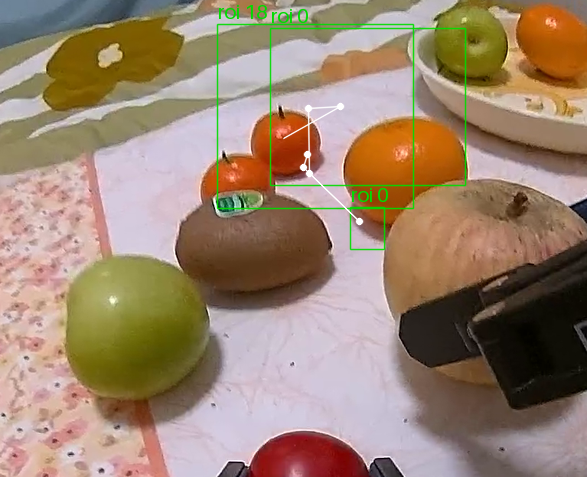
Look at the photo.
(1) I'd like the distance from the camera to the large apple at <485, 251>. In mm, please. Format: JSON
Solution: {"value_mm": 156}
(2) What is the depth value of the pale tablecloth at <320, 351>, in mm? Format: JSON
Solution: {"value_mm": 222}
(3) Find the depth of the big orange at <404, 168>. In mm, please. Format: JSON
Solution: {"value_mm": 252}
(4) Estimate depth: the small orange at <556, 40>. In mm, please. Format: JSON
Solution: {"value_mm": 362}
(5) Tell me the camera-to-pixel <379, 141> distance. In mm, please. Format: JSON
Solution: {"value_mm": 261}
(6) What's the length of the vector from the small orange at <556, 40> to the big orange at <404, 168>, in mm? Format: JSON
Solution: {"value_mm": 209}
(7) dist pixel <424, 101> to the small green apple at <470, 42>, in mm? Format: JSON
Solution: {"value_mm": 55}
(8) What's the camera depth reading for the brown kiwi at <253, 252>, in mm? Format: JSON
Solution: {"value_mm": 231}
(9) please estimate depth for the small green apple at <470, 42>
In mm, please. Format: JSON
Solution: {"value_mm": 366}
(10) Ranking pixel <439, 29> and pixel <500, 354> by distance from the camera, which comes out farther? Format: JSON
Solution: {"value": "pixel <439, 29>"}
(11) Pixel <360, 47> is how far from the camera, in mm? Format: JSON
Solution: {"value_mm": 894}
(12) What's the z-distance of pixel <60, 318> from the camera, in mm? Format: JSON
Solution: {"value_mm": 255}
